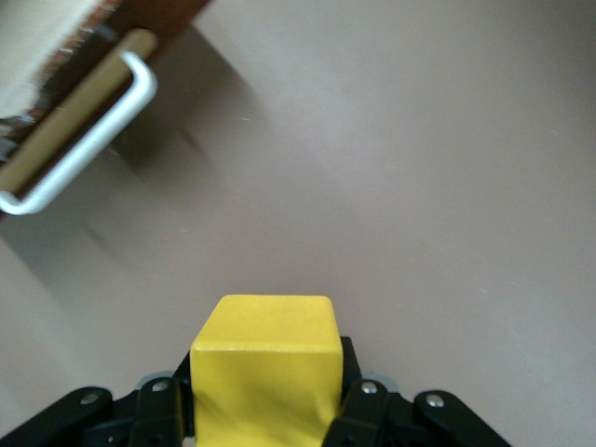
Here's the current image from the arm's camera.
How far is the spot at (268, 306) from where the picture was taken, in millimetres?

~145 mm

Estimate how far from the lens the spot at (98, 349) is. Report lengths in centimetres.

~45.2 cm

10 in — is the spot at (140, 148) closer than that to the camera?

no

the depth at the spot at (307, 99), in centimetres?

~41.4 cm

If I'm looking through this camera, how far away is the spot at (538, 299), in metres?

~0.399 m

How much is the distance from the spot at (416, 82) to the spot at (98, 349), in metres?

~0.503 m

